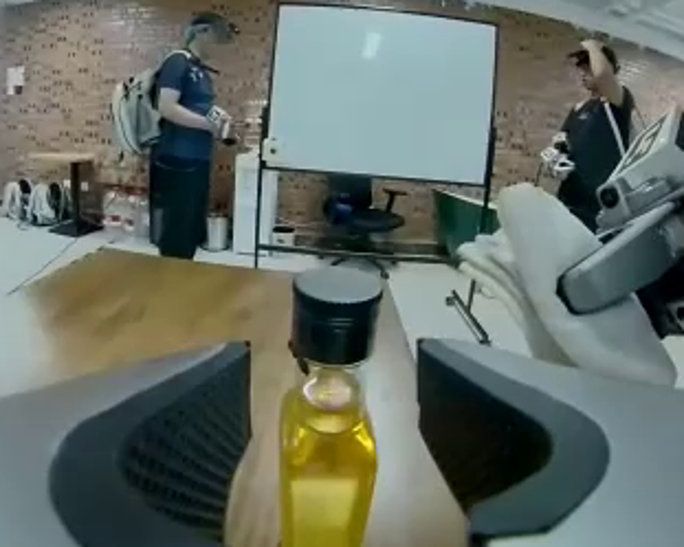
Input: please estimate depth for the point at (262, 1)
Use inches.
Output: 89.2 in
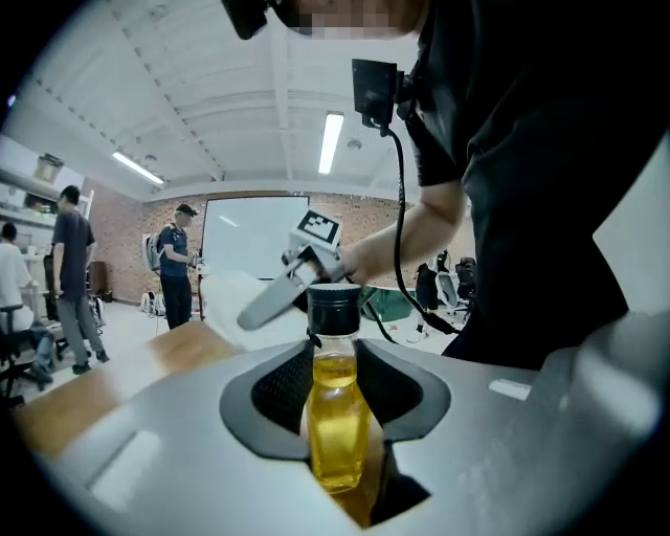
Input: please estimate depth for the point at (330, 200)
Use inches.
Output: 122.6 in
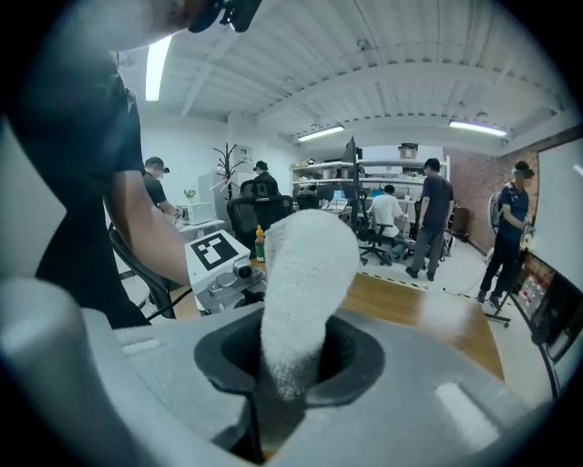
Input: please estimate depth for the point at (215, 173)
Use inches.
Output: 71.6 in
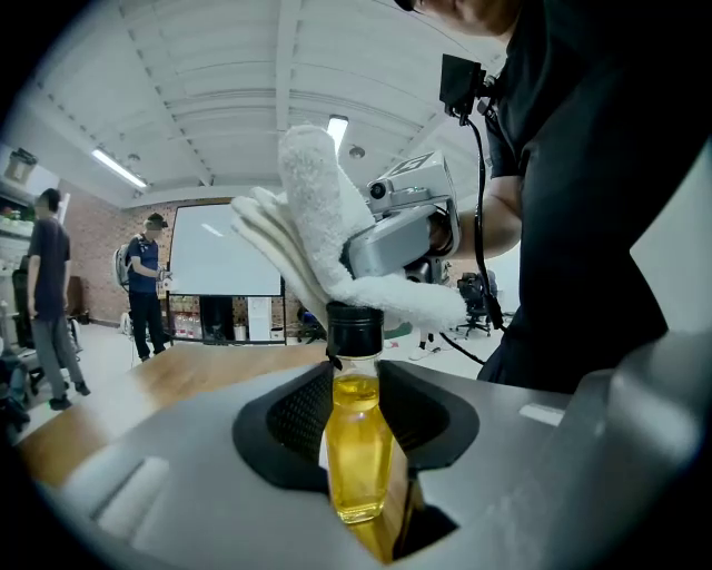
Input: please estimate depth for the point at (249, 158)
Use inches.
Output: 80.9 in
